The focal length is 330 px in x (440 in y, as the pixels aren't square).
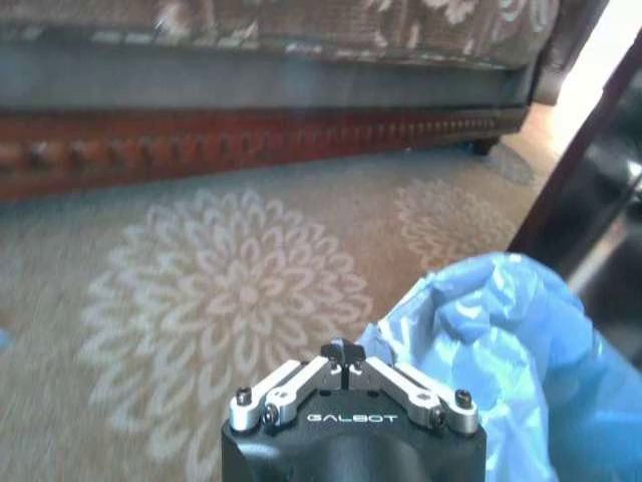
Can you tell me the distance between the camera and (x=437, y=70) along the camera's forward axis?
0.80 m

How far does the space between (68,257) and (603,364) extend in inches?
24.87

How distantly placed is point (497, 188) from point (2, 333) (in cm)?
123.9

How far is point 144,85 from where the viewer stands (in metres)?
0.44

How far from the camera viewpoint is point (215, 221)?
609 mm

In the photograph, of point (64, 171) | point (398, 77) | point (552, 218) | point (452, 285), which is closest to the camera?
point (452, 285)

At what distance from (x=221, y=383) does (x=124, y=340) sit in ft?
0.43

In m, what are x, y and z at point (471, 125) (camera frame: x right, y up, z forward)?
(0.466, 0.286, 1.039)

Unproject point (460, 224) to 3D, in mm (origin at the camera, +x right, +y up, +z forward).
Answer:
(369, 41, 891)

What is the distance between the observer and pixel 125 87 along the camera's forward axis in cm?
43.0

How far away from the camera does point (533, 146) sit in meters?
1.59

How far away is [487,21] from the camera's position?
68.3 cm

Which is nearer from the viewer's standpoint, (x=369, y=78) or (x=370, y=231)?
(x=369, y=78)

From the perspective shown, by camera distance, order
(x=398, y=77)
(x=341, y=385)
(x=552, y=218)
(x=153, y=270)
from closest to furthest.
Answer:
(x=341, y=385) → (x=153, y=270) → (x=552, y=218) → (x=398, y=77)

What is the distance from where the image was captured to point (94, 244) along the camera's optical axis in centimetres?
50.1

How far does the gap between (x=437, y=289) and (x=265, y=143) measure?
0.42 m

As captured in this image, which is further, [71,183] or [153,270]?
[153,270]

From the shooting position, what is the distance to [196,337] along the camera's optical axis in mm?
456

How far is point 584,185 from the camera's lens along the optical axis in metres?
0.54

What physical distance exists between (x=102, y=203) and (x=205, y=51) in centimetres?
27.5

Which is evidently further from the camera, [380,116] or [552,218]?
[380,116]

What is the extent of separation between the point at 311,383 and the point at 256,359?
1.144 feet

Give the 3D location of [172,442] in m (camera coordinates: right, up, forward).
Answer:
(-0.176, -0.170, 0.371)
